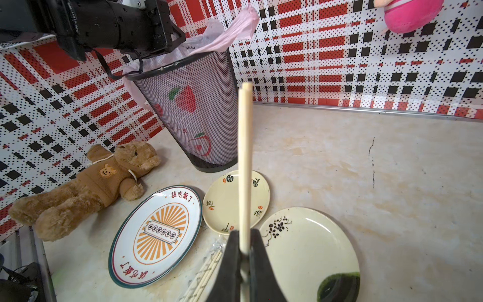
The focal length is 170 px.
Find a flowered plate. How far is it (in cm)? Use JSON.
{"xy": [308, 251], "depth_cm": 27.8}
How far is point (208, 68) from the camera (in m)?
0.325
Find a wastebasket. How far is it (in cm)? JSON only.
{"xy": [193, 104], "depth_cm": 34.4}
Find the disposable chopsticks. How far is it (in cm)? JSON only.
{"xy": [245, 167], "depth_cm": 7.9}
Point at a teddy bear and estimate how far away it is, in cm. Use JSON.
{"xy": [86, 186], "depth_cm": 44.2}
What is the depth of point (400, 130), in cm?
42.5
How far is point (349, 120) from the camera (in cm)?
49.6
